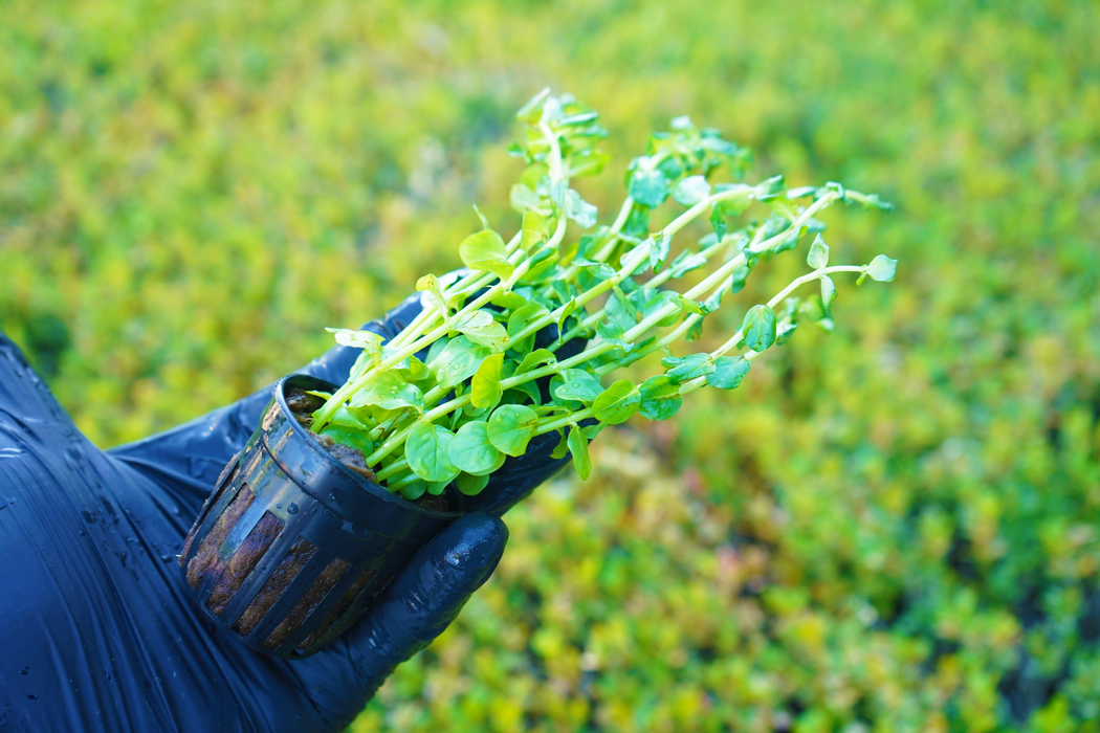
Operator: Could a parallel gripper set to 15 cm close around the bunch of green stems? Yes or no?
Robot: yes
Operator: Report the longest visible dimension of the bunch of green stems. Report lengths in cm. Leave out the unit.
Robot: 13.8
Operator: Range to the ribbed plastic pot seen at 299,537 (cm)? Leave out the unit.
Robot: 19.3
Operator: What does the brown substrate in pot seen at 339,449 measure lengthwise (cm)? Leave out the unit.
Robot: 4.7
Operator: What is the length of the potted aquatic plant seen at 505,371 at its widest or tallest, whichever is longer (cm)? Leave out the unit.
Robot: 17.6
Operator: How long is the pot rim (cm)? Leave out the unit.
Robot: 4.8
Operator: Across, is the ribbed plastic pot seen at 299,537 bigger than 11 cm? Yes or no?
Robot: no
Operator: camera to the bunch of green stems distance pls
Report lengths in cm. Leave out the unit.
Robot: 19.4
